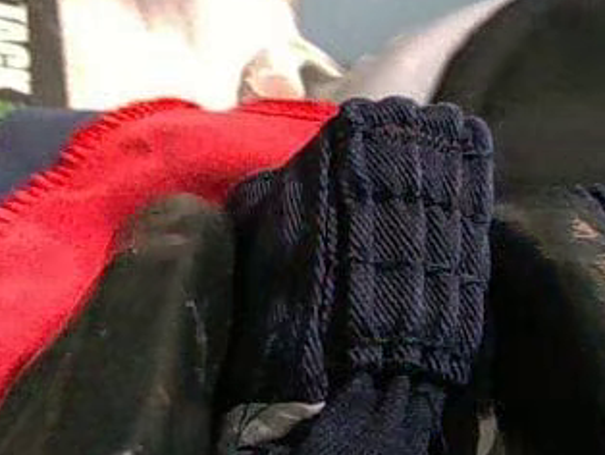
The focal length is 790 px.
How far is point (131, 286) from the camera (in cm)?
7.1
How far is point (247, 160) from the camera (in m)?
0.120
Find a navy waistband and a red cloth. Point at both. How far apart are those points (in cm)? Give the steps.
Navy waistband: pixel (363, 240), depth: about 7.7 cm
Red cloth: pixel (16, 284), depth: about 10.9 cm
Difference in the image plane: about 4.6 cm
Depth difference = 10.9 - 7.7 = 3.2 cm
Distance = sqrt(difference in the image plane^2 + depth difference^2) = sqrt(4.6^2 + 3.2^2) = 5.6 cm
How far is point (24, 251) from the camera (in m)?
0.111
